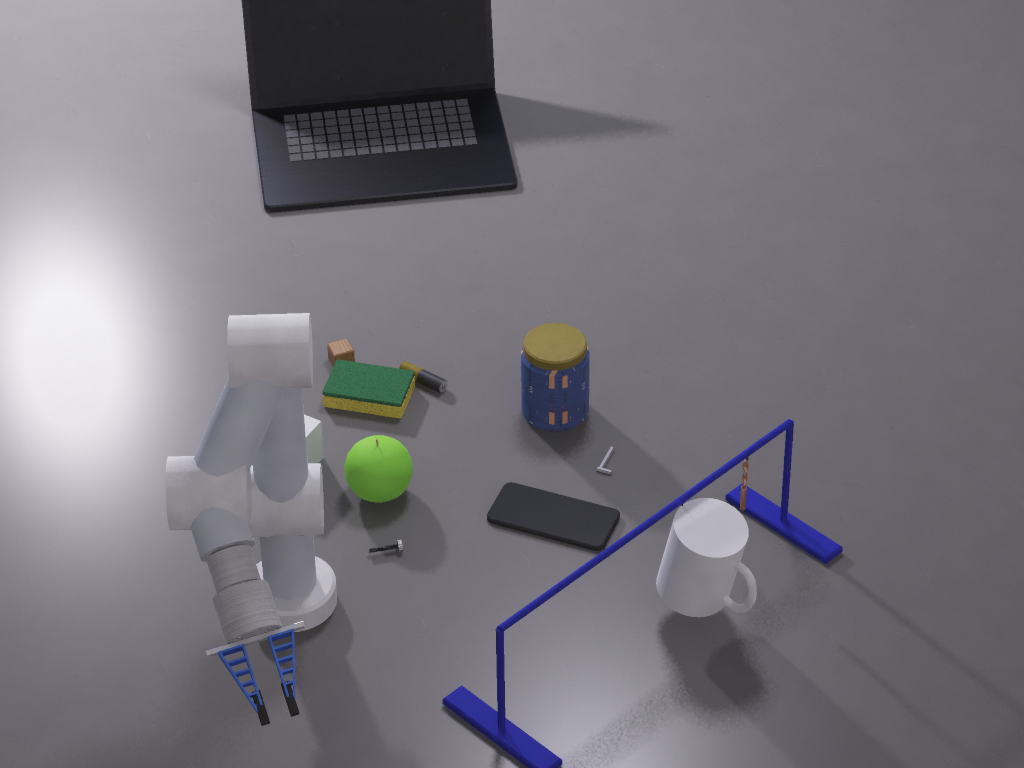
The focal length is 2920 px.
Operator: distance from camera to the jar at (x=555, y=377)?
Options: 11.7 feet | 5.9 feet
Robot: 11.7 feet
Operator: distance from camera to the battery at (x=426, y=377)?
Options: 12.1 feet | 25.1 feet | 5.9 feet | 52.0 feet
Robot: 12.1 feet
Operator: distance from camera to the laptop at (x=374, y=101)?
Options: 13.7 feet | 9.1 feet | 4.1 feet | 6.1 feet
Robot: 13.7 feet
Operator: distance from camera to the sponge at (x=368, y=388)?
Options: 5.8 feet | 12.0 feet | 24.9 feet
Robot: 12.0 feet
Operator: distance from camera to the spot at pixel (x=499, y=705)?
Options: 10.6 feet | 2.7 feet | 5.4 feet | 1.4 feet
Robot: 10.6 feet
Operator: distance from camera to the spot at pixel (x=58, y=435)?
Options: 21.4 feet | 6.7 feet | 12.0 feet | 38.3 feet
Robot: 12.0 feet
